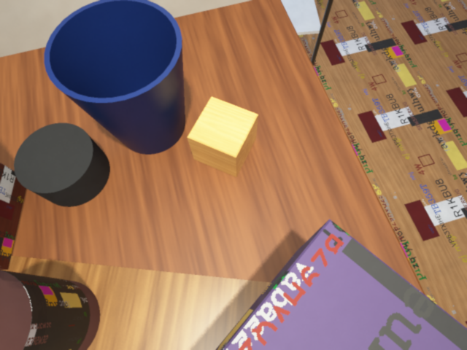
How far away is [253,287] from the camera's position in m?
0.206

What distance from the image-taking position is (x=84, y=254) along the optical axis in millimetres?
217

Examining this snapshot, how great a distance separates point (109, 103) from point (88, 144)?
6.3 cm

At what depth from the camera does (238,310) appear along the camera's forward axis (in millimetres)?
201

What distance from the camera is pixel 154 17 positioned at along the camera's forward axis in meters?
0.196

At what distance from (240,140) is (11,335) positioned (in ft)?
0.493

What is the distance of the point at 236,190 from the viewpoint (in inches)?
9.16

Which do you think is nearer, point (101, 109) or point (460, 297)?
point (101, 109)

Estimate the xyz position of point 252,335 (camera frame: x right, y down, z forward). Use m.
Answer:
(0.007, 0.059, 0.117)

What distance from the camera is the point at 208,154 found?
0.726ft

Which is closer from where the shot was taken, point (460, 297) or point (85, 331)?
point (85, 331)

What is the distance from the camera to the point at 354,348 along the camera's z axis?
115 mm

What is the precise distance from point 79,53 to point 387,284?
0.695 ft

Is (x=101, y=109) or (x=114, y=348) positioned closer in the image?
(x=101, y=109)

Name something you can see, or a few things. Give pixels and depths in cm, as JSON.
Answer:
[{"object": "block", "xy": [223, 135], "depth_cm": 20.9}, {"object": "cylinder", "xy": [62, 165], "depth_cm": 21.0}]

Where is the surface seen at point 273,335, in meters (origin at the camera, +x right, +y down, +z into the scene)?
(0.015, 0.059, 0.117)

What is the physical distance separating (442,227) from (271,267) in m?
1.104

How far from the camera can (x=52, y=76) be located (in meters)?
0.170
